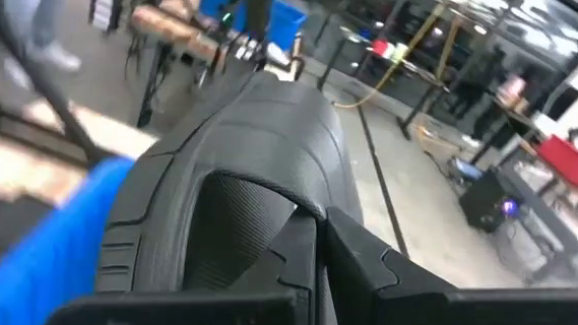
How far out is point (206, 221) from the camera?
0.453ft

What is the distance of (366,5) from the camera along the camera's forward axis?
14.027ft

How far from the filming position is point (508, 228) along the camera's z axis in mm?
3137

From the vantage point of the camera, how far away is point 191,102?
7.318ft

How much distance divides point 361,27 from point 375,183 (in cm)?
240.9

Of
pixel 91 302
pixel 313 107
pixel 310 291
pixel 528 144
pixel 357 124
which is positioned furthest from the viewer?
pixel 357 124

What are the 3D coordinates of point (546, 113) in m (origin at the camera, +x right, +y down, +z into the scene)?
(2.679, -0.513, 3.369)

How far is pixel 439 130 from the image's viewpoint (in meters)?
4.787

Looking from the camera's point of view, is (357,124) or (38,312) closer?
(38,312)

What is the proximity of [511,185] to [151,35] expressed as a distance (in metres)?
3.295

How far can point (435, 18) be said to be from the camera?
4240mm

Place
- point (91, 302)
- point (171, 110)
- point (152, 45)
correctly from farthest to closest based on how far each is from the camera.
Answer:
point (171, 110)
point (152, 45)
point (91, 302)

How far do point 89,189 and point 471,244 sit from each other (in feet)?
10.422

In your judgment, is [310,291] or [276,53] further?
[276,53]

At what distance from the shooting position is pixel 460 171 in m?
3.792

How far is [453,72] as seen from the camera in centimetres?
448.7

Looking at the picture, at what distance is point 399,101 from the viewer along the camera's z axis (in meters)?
4.724

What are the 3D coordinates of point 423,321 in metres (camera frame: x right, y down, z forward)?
(0.017, 0.020, 0.040)

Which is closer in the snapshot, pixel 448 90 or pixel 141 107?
pixel 141 107

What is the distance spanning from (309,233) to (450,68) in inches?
200.04

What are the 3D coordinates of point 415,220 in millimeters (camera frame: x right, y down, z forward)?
(1075, 494, 2775)

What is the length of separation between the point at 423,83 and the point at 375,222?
9.414ft

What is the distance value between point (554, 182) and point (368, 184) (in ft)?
6.094
